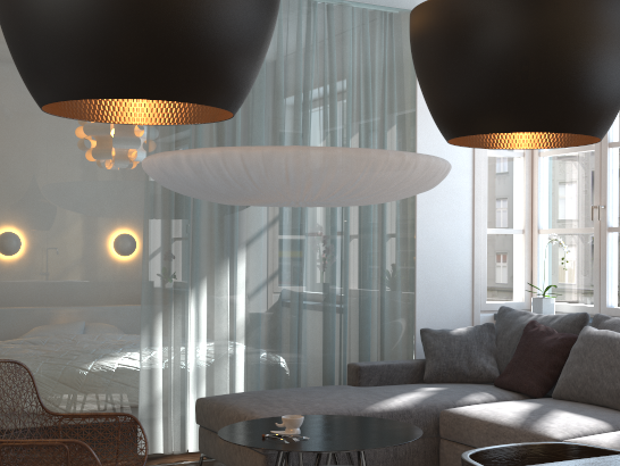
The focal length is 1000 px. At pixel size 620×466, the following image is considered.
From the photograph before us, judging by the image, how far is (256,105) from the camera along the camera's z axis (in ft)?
19.8

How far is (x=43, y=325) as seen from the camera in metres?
5.47

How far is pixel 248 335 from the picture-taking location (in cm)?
598

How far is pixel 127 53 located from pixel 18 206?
4314 millimetres

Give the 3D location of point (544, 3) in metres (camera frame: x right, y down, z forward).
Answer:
(0.37, -0.36, 1.58)

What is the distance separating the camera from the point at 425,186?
4640 mm

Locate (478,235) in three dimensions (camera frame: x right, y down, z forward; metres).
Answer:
(1.13, 0.02, 6.69)

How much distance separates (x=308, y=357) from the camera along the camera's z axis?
6144mm

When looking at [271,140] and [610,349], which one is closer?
[610,349]

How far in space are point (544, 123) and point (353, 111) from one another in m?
4.71

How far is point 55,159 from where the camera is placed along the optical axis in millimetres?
5510

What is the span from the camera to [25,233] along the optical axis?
5.44m

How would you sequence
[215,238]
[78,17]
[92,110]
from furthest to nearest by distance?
1. [215,238]
2. [92,110]
3. [78,17]

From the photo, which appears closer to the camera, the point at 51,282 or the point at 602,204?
the point at 51,282

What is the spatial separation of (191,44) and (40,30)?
0.64 feet

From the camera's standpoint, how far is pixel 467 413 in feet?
16.4

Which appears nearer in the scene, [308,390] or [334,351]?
[308,390]

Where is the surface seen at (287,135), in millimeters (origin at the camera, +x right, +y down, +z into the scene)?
(-131, -586, 6112)

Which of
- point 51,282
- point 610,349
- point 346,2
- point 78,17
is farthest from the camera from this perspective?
point 346,2

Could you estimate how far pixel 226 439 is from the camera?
3982 millimetres

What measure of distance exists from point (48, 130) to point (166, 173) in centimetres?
130

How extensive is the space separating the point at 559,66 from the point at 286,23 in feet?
15.3

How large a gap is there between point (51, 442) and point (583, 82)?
3112 mm
